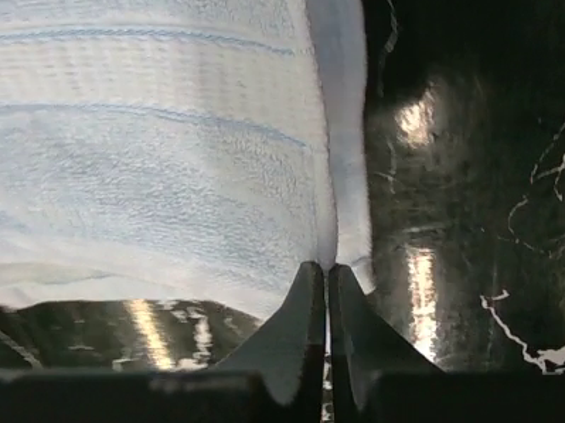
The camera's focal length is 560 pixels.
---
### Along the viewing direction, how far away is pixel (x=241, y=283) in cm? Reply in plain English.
The range from the camera to pixel (x=241, y=283) is 21.1 cm.

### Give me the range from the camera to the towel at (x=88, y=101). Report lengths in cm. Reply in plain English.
Looking through the camera, the towel at (x=88, y=101) is about 18.1 cm away.

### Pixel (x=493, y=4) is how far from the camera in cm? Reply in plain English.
The estimated depth of pixel (x=493, y=4) from the camera is 14.4 cm.

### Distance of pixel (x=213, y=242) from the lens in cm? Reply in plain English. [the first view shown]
The estimated depth of pixel (x=213, y=242) from the camera is 20.1 cm.

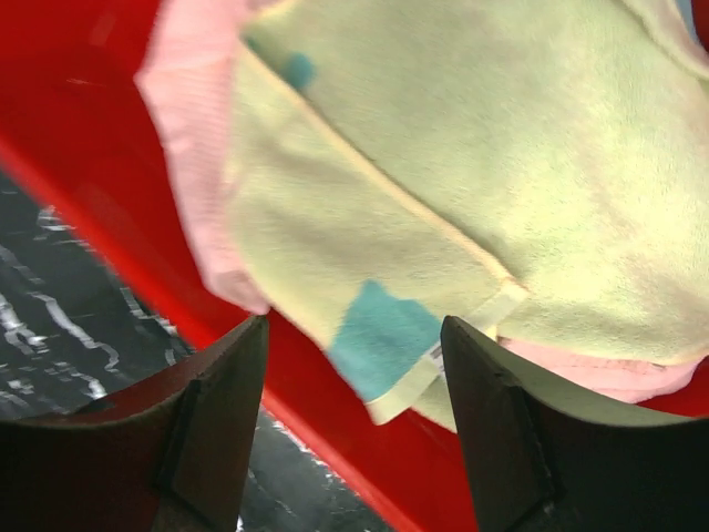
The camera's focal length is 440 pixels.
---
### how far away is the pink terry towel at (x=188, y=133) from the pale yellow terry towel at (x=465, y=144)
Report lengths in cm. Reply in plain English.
The estimated distance from the pink terry towel at (x=188, y=133) to the pale yellow terry towel at (x=465, y=144) is 16.2 cm.

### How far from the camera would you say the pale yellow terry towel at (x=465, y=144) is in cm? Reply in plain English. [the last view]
In camera coordinates, the pale yellow terry towel at (x=465, y=144) has a depth of 20.1 cm.

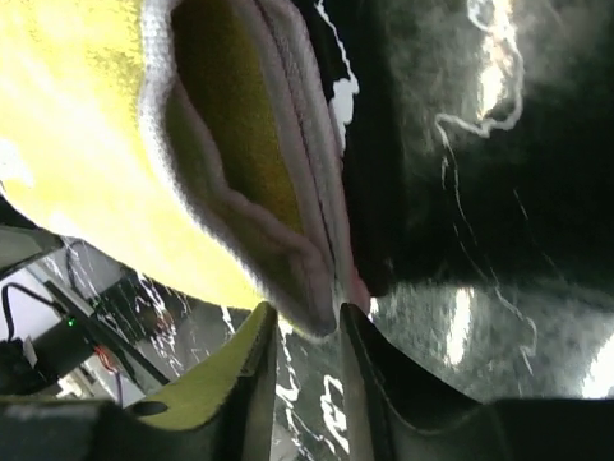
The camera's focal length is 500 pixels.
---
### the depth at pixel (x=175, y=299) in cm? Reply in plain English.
The distance from the camera to pixel (x=175, y=299) is 31.2 cm.

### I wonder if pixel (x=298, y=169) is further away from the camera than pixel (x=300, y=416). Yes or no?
no

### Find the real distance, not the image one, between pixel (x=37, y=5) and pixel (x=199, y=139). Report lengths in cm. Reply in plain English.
Pixel (x=199, y=139) lies at a distance from pixel (x=37, y=5) of about 7.1 cm.

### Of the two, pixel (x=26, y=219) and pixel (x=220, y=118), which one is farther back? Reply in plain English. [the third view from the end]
Checking pixel (x=26, y=219) against pixel (x=220, y=118), the farther from the camera turns out to be pixel (x=26, y=219).

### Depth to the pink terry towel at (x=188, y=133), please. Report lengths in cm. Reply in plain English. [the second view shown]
The z-distance from the camera to the pink terry towel at (x=188, y=133) is 25.6 cm.

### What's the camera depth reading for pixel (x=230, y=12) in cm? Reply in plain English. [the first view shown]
The estimated depth of pixel (x=230, y=12) from the camera is 15.2 cm.

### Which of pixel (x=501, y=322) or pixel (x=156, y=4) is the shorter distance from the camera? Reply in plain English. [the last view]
Measured from the camera, the closer of pixel (x=501, y=322) and pixel (x=156, y=4) is pixel (x=156, y=4).

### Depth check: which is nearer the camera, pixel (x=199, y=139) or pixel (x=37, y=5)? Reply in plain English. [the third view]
Of pixel (x=199, y=139) and pixel (x=37, y=5), the shallower in depth is pixel (x=199, y=139).

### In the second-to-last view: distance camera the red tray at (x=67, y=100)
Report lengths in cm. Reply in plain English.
From where the picture was taken, the red tray at (x=67, y=100) is about 24.5 cm away.

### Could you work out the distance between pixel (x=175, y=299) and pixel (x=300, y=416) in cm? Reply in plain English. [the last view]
A string stretched from pixel (x=175, y=299) to pixel (x=300, y=416) would measure 10.6 cm.

